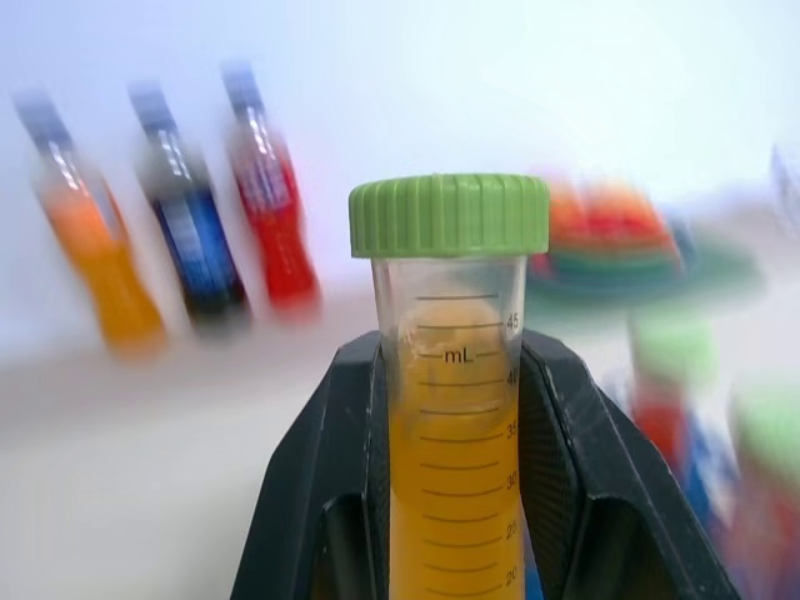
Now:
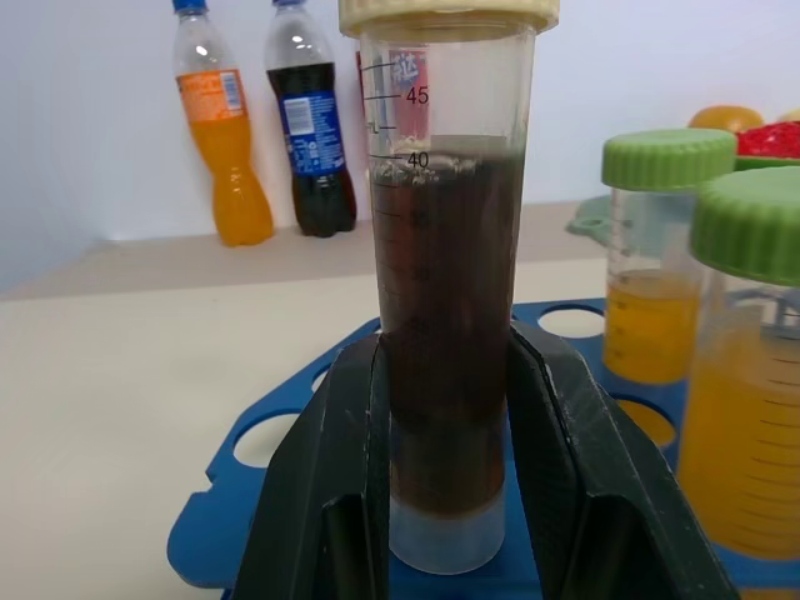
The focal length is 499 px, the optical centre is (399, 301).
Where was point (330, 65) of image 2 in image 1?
[209, 186]
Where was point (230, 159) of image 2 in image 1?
[116, 280]
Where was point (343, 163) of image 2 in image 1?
[233, 269]
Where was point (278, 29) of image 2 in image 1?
[152, 156]
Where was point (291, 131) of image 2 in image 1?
[178, 249]
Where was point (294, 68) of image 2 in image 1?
[174, 193]
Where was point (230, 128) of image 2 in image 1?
[112, 251]
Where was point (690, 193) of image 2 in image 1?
hidden
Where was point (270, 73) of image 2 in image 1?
[149, 198]
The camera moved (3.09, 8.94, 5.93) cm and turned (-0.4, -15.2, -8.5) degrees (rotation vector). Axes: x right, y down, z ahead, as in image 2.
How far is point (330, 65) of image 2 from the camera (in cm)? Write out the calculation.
In image 1: (209, 186)
Lens distortion: small
Without the rotation = (209, 186) rotated by (0.4, 15.2, 8.5) degrees = (367, 173)
Shift in y = 173 - 65 = 108 px
Pixels from centre = 173 - 301 = -128 px
Depth = (focal length * move down - pixels from centre * move ahead) / shift = (499 * 8.94 - (-128) * 5.93) / 108 = (4461.06 - (-759.04)) / 108 = 5220.1 / 108 = 48.3 cm
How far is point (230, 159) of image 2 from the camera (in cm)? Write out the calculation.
In image 1: (116, 280)
Lens distortion: small
Without the rotation = (116, 280) rotated by (0.4, 15.2, 8.5) degrees = (276, 251)
Shift in y = 251 - 159 = 92 px
Pixels from centre = 251 - 301 = -50 px
Depth = (focal length * move down - pixels from centre * move ahead) / shift = (499 * 8.94 - (-50) * 5.93) / 92 = (4461.06 - (-296.5)) / 92 = 4757.56 / 92 = 51.7 cm
